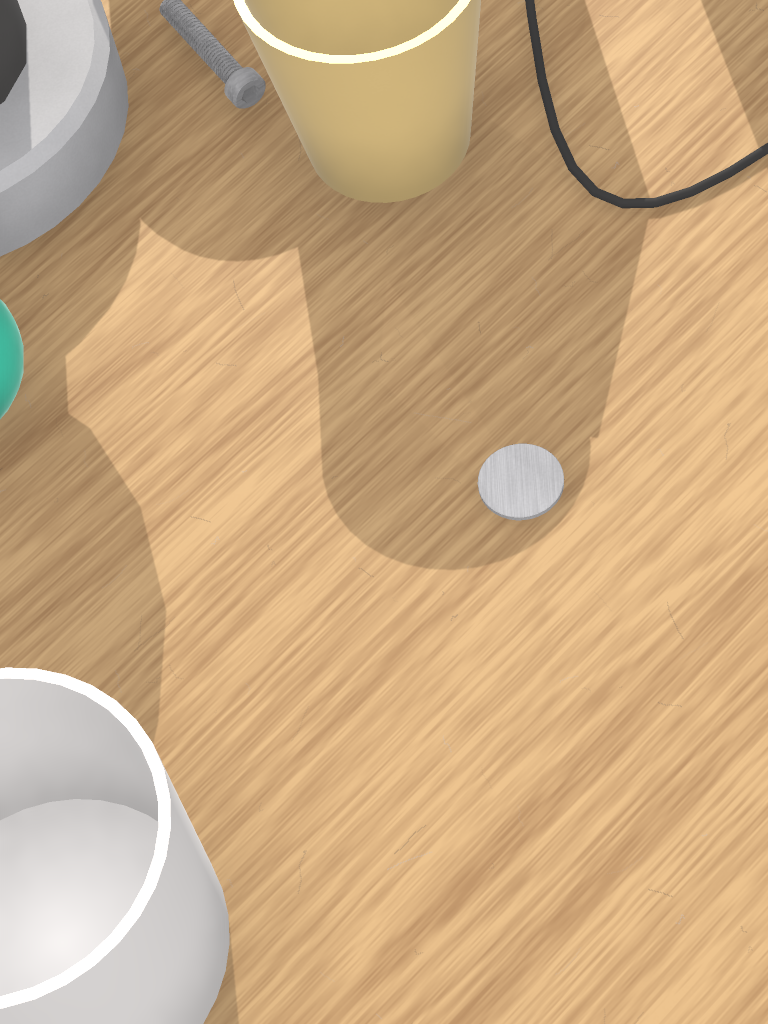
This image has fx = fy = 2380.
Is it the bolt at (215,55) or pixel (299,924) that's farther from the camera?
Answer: bolt at (215,55)
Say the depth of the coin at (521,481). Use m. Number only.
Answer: 0.679
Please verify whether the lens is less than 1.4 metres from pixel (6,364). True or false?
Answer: True.
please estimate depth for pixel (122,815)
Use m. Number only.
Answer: 0.639
